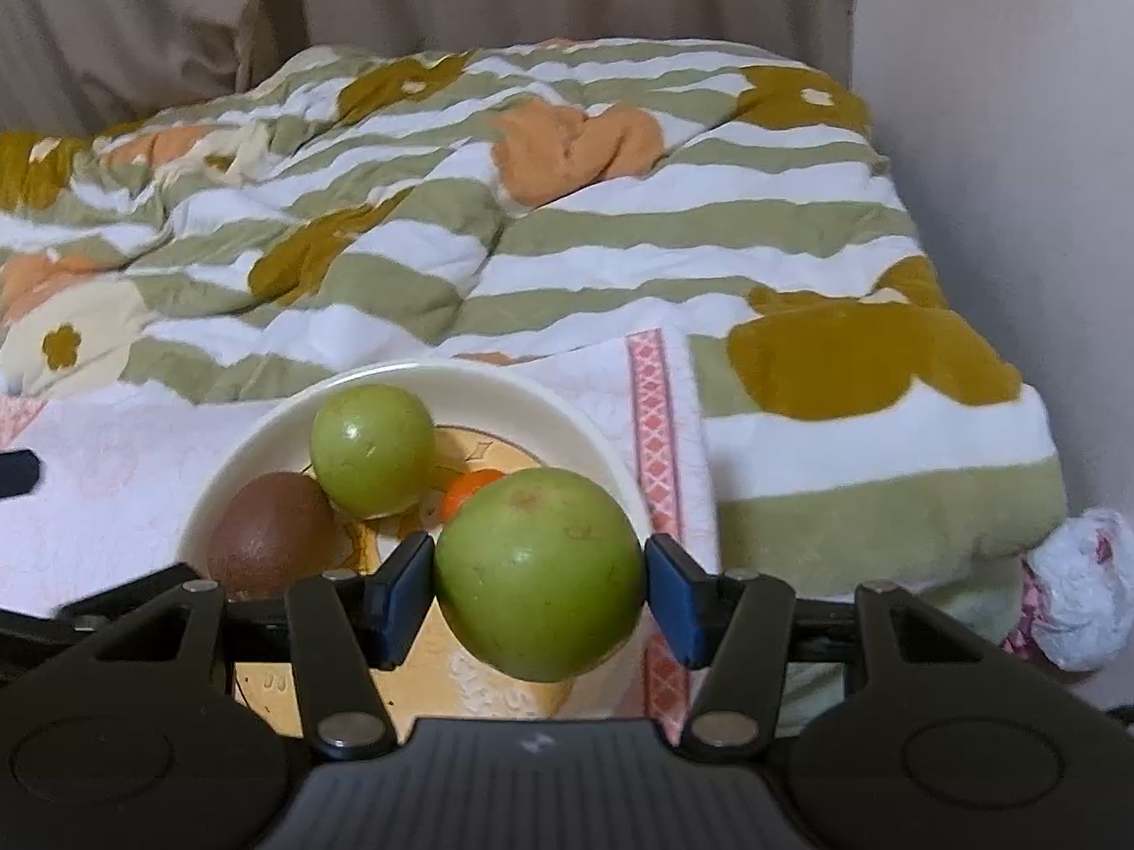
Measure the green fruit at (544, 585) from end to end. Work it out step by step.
Real size ≈ 4.5 cm
Endpoints: (493, 483), (587, 670)
Size in the image = √((587 - 493)² + (670 - 483)²) = 209 px
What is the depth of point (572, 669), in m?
0.124
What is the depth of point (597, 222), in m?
0.703
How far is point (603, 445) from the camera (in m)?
0.247
